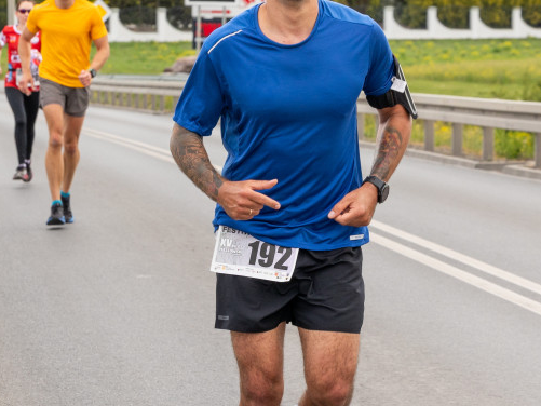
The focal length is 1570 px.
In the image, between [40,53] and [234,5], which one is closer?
[40,53]

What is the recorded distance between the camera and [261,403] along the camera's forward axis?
480 centimetres

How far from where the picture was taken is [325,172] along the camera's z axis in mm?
4736

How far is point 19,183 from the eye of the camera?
16894 millimetres

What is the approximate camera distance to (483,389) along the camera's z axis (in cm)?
720

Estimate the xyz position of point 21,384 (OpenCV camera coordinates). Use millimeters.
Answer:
(-1163, 849, 7278)

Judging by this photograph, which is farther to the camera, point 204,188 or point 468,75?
point 468,75

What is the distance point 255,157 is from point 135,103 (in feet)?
116

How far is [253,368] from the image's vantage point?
15.6ft

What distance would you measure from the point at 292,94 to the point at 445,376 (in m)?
3.14

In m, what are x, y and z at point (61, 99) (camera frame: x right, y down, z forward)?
(-1.69, -0.83, 12.65)

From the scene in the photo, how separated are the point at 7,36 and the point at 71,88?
27.0 feet

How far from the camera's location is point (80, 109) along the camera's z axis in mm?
12686

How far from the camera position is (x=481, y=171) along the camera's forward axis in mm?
19103

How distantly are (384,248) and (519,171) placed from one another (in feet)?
22.5

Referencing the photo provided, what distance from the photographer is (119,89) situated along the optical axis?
39731 mm

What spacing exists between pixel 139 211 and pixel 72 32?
7.46 feet

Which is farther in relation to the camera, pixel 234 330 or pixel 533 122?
pixel 533 122

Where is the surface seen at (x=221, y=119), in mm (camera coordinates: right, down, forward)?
(-153, -264, 4964)

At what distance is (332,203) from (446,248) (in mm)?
7242

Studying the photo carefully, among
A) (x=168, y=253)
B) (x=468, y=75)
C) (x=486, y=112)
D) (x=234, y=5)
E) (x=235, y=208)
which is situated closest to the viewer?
(x=235, y=208)

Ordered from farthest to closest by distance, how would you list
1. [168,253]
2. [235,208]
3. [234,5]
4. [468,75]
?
1. [468,75]
2. [234,5]
3. [168,253]
4. [235,208]

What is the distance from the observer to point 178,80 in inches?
1632
